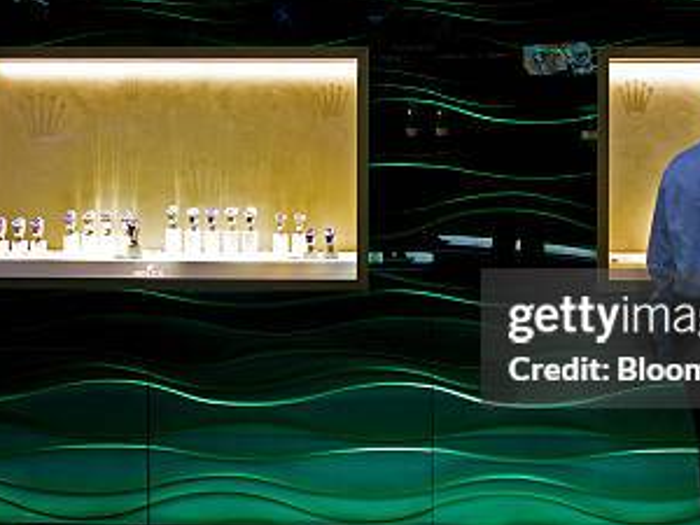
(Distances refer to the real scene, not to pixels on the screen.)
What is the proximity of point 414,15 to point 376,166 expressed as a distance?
19.7 inches

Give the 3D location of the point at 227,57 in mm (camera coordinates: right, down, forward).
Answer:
(-392, -657, 4664)

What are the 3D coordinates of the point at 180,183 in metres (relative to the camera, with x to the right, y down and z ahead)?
(-0.57, -0.27, 4.96)

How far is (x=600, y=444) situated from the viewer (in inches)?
187

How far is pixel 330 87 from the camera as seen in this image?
491cm

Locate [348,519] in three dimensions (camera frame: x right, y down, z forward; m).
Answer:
(0.00, 0.83, 4.79)

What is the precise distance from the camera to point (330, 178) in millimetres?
4933

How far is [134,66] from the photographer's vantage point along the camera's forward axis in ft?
16.1

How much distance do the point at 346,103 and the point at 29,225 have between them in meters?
1.17

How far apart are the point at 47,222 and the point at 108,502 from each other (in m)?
0.98

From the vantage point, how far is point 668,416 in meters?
4.73

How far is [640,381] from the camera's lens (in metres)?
4.74

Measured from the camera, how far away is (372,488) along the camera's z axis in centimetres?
478

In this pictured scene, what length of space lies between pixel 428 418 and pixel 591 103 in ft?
3.73

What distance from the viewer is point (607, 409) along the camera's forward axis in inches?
187

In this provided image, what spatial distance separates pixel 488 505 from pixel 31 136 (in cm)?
198

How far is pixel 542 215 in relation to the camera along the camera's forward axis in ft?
15.4

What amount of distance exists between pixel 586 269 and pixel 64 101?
1.85m
